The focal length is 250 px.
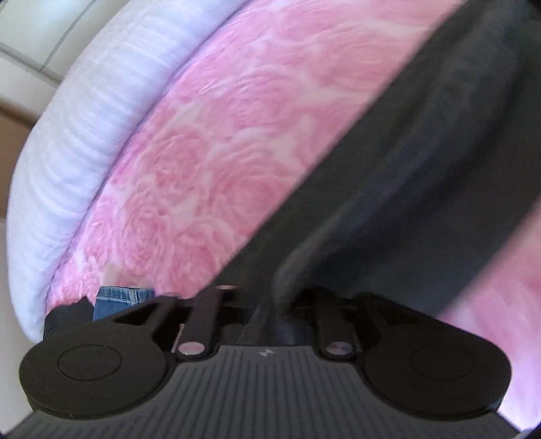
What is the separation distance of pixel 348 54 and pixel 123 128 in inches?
15.21

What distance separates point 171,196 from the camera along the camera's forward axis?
12.88 inches

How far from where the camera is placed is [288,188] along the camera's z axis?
254 millimetres

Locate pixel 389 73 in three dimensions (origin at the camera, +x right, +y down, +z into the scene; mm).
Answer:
(135, -167, 230)

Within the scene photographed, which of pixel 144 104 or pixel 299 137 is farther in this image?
pixel 144 104

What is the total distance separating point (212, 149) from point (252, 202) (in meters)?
0.103

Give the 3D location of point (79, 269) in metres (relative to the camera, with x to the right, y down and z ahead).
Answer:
(-0.391, 0.105, 0.391)

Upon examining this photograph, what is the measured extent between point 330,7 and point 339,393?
18.41 inches

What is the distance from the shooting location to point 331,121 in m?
0.251

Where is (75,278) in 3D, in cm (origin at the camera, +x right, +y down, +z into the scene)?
(-40.4, 12.5, 39.0)

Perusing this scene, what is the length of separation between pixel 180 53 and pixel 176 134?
0.177 m

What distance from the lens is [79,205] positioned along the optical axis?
383 millimetres

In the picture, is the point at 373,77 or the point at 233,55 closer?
the point at 373,77

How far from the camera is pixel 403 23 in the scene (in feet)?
0.770

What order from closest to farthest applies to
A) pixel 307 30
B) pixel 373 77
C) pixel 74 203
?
pixel 373 77 → pixel 307 30 → pixel 74 203

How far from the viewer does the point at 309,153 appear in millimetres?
254

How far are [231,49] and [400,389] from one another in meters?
0.460

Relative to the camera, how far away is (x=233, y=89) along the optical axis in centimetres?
32.6

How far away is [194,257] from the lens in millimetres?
284

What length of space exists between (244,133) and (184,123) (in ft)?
0.404

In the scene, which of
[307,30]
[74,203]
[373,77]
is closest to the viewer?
[373,77]

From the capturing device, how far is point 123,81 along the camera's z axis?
0.344 metres
